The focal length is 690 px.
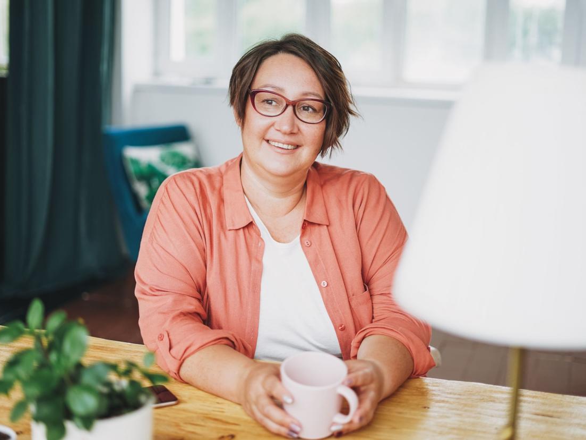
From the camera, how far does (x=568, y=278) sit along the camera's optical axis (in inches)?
23.0

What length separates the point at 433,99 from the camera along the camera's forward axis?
12.4 feet

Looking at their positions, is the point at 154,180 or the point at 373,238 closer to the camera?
the point at 373,238

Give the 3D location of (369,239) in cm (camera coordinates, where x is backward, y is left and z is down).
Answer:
(-152, -17, 4)

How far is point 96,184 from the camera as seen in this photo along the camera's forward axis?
3.95 meters

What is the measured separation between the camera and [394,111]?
3847 mm

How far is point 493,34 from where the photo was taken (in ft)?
12.8

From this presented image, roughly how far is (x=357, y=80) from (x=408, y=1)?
541mm

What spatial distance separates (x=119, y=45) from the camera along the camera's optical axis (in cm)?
411

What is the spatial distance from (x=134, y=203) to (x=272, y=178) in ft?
7.12

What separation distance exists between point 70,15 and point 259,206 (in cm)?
257

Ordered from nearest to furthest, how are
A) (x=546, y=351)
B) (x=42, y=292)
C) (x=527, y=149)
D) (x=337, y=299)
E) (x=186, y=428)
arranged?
(x=527, y=149) < (x=186, y=428) < (x=337, y=299) < (x=546, y=351) < (x=42, y=292)

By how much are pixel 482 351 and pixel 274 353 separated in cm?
198

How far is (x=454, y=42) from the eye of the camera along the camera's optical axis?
4021 mm

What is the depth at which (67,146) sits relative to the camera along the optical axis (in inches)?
147

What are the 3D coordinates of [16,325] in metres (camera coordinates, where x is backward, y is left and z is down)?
(-0.80, 0.32, 0.12)

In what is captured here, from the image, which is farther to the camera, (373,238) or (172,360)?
(373,238)

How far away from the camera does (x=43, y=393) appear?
0.74 m

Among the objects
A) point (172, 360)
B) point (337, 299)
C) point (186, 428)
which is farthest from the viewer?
point (337, 299)

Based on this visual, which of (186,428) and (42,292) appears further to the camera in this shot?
(42,292)

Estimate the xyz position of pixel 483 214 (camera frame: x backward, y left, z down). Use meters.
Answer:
(-0.61, -0.17, 0.00)

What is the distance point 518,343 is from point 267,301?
915 mm

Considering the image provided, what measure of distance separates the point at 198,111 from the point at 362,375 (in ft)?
10.9
